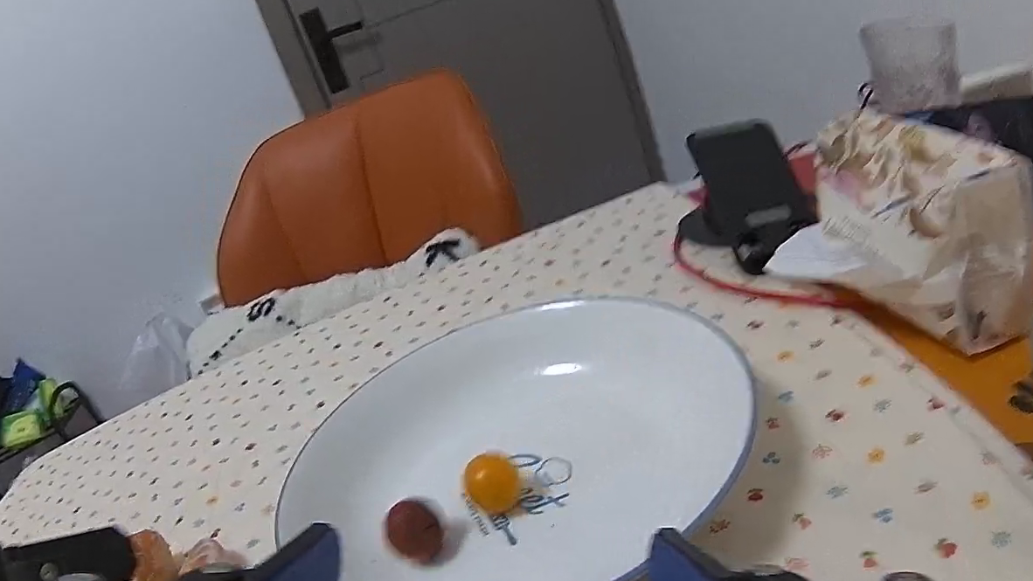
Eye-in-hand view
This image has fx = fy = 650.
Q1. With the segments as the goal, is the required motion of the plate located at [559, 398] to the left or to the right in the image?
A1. Left.

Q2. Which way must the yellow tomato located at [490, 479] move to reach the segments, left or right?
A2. Left.

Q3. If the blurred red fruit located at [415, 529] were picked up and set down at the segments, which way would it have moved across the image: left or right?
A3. Left.

